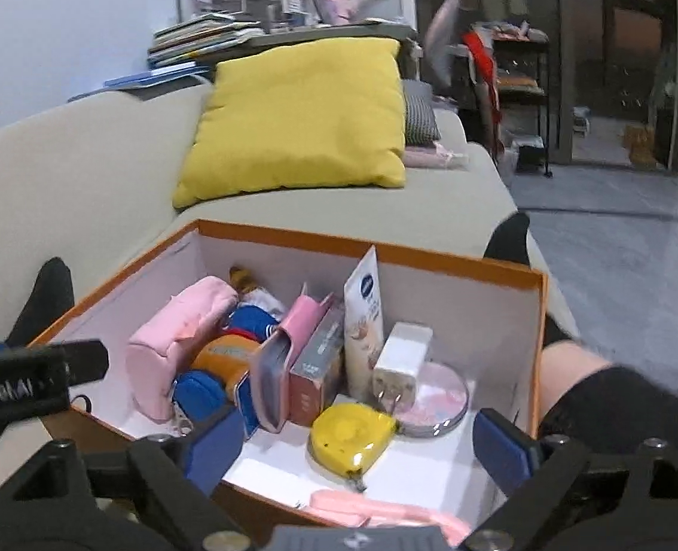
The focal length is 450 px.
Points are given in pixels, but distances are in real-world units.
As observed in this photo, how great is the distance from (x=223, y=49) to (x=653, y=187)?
7.134 feet

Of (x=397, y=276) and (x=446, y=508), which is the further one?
(x=397, y=276)

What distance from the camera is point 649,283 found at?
45.39 inches

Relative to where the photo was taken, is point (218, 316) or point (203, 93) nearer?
point (218, 316)

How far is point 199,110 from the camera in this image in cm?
98.1

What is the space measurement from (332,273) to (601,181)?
2210 mm

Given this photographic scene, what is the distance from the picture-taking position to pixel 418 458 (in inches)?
11.24

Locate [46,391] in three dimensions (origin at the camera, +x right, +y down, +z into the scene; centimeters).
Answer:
(-8.5, 3.2, 10.6)

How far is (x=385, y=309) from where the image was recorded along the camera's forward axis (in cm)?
34.5

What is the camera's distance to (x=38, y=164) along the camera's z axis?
55.3 cm

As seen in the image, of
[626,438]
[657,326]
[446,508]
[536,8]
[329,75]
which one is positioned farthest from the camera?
[536,8]

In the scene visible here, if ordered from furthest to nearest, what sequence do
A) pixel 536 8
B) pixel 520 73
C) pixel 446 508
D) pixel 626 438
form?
1. pixel 536 8
2. pixel 520 73
3. pixel 446 508
4. pixel 626 438

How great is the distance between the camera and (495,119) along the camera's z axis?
159.9 cm

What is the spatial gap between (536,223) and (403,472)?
59.99 inches

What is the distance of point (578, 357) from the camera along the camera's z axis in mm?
284

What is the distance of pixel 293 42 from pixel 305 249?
961 millimetres

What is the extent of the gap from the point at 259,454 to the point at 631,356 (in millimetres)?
956

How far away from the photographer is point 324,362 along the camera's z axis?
0.987ft

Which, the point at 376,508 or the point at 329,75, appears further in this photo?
the point at 329,75

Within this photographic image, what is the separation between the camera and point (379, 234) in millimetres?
597

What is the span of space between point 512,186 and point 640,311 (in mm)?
1060

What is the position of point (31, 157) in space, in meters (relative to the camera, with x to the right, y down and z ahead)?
(-0.465, -0.185, 0.543)

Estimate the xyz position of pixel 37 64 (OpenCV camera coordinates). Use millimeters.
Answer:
(-651, -463, 723)
